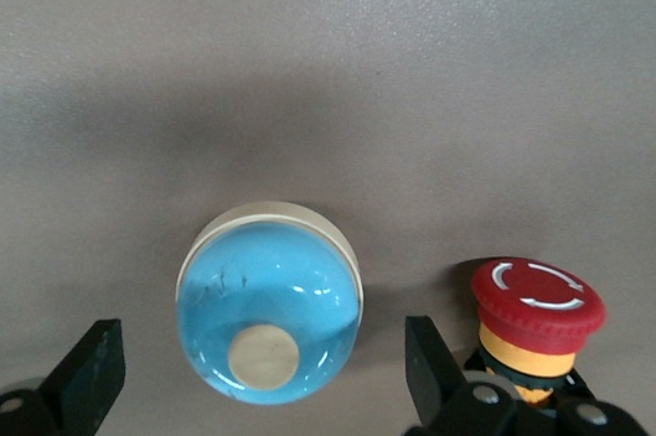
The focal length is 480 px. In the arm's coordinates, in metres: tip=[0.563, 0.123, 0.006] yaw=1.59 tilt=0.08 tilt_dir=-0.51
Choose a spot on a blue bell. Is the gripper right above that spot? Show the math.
Blue bell: pixel (270, 301)
Going straight down, the gripper lands at: (263, 326)
Offset right in the picture ≈ 0.004 m
Offset up in the picture ≈ 0.022 m
Picture right, in the arm's axes = (cos(yaw), sin(yaw)) = (cos(1.59), sin(1.59)) = (-0.019, 1.000)
Picture up, in the arm's axes = (-sin(yaw), cos(yaw)) = (-1.000, -0.019)
Move = offset right × picture right + offset up × picture up = 0.004 × (-0.019, 1.000) + 0.022 × (-1.000, -0.019) = (-0.022, 0.004) m
Target = tip + move = (0.563, 0.123) + (-0.022, 0.004) = (0.541, 0.127) m
Distance to move = √((-0.022)² + 0.004²) = 0.022 m
Lined up (within 0.02 m)? 0.022 ≥ 0.02, so no
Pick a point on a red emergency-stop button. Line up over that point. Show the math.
Red emergency-stop button: pixel (536, 317)
Going straight down, the gripper lands at: (263, 326)
Offset right in the picture ≈ 0.081 m
Offset up in the picture ≈ 0.015 m
Picture right, in the arm's axes = (cos(yaw), sin(yaw)) = (cos(1.59), sin(1.59)) = (-0.019, 1.000)
Picture up, in the arm's axes = (-sin(yaw), cos(yaw)) = (-1.000, -0.019)
Move = offset right × picture right + offset up × picture up = 0.081 × (-0.019, 1.000) + 0.015 × (-1.000, -0.019) = (-0.017, 0.081) m
Target = tip + move = (0.563, 0.123) + (-0.017, 0.081) = (0.546, 0.204) m
Distance to move = √((-0.017)² + 0.081²) = 0.083 m
Lined up before the move (within 0.02 m)? 0.083 ≥ 0.02, so no
